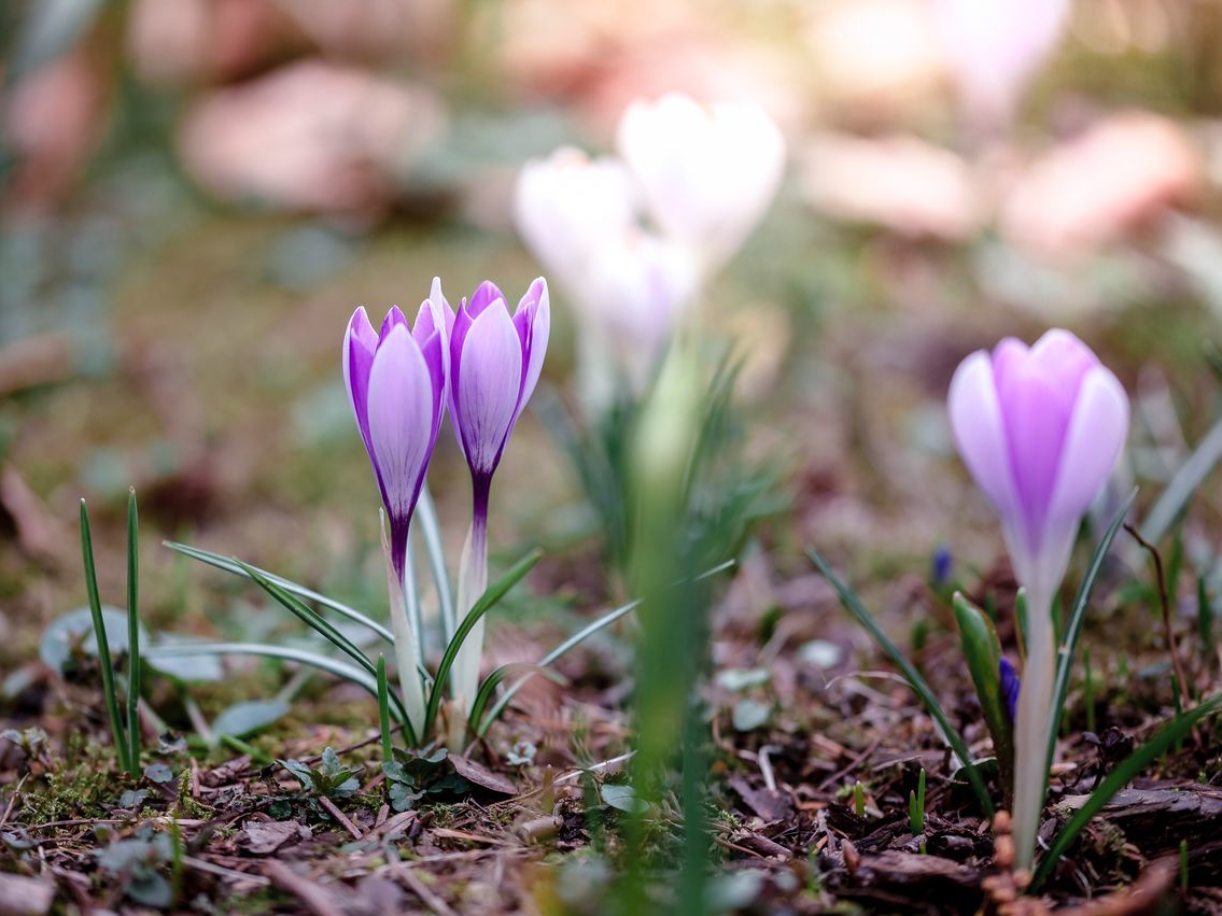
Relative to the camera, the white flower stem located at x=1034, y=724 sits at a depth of 25 cm.
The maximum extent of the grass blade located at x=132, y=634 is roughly 5 cm.
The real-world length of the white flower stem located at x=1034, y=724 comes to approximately 4 cm.
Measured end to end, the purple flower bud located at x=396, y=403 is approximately 4 cm.
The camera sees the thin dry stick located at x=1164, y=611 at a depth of 29 cm.
